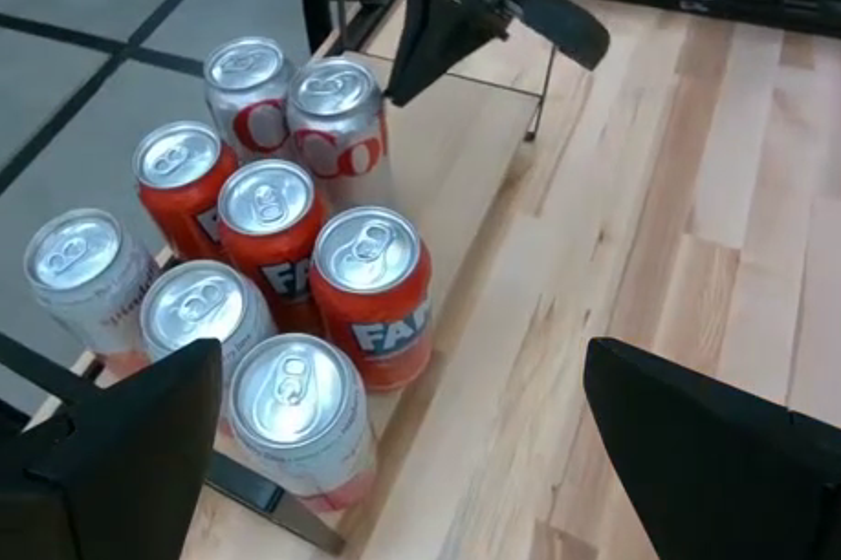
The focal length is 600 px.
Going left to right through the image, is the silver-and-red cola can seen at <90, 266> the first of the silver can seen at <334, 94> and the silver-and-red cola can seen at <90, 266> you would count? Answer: yes
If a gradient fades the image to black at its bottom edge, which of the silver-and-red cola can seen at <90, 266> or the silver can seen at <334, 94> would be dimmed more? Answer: the silver-and-red cola can
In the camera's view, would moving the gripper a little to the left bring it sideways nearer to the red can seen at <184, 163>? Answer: yes
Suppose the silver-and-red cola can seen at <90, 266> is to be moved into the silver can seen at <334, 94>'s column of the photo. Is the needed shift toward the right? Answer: yes
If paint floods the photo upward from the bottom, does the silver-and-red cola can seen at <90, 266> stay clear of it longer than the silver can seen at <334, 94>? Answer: no
